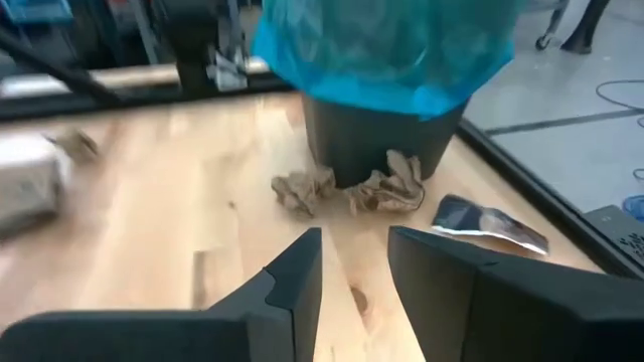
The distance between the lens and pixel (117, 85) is 0.564 metres.
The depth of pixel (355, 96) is 0.259 metres.
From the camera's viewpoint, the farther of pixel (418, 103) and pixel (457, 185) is pixel (457, 185).
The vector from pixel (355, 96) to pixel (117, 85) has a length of 0.502 metres.
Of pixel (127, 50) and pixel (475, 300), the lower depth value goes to pixel (475, 300).
